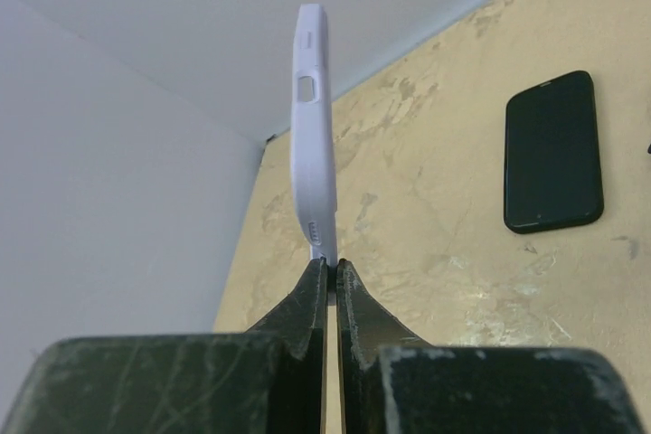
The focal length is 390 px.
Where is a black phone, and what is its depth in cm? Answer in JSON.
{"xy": [553, 189], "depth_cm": 32.0}
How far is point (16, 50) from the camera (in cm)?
64.4
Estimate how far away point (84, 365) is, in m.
0.033
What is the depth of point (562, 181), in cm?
31.7
